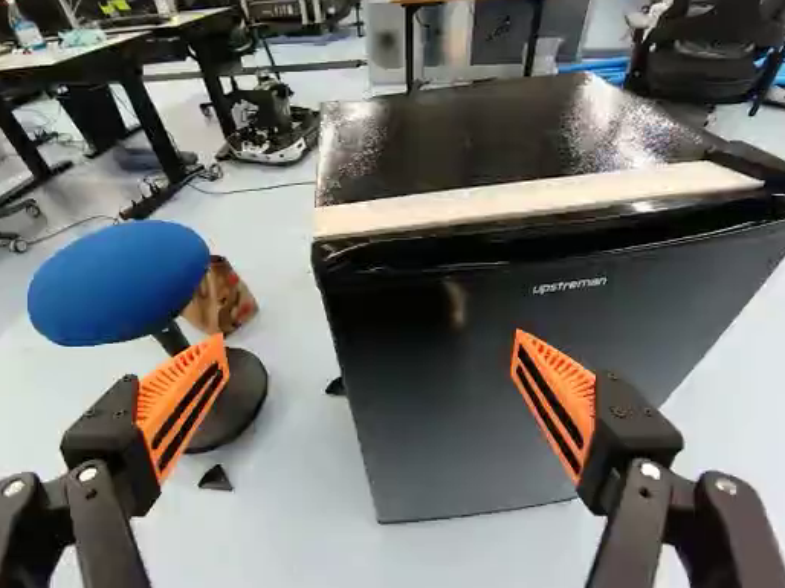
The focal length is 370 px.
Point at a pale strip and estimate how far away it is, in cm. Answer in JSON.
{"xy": [475, 205], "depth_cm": 34.0}
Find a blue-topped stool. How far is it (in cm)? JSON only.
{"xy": [118, 284], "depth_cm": 60.7}
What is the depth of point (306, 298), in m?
1.382
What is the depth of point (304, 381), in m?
1.117
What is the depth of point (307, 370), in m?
1.145
